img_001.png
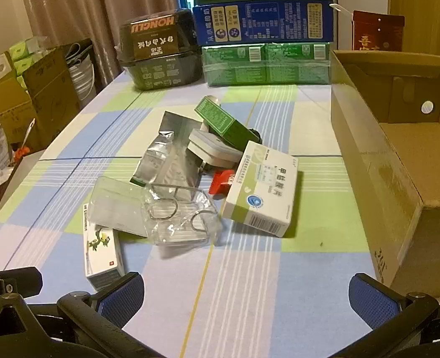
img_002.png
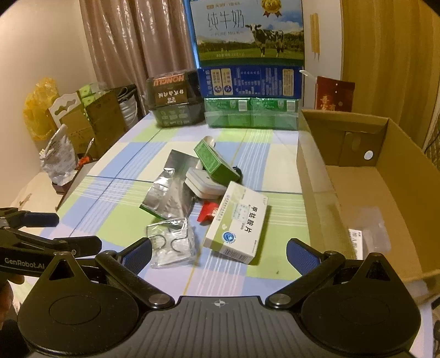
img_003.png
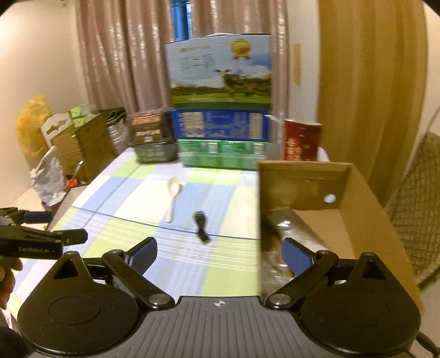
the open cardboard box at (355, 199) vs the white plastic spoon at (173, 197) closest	the open cardboard box
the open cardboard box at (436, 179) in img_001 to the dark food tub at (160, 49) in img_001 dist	0.583 m
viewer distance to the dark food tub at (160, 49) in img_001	0.638 m
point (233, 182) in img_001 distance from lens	0.348 m
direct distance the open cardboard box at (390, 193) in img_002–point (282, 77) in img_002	0.372 m
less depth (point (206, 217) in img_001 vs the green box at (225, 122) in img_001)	point (206, 217) in img_001
